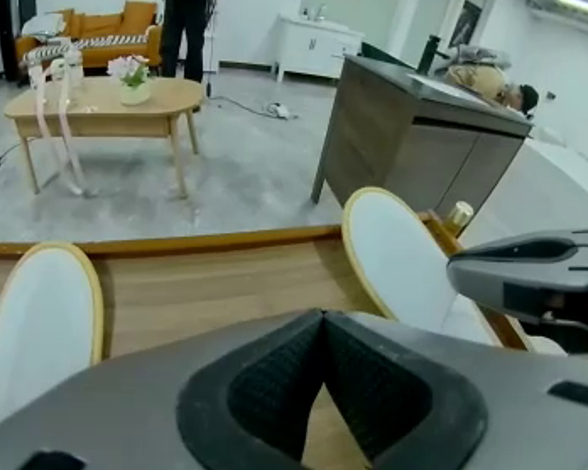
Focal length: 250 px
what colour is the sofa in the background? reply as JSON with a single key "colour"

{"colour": "orange"}

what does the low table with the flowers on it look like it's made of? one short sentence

It looks like it's made of light wood.

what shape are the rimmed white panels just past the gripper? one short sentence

They look oval, with rounded ends.

Tell me if the low coffee table located at (100, 107) is beyond 2 meters from the camera. True or false?

false

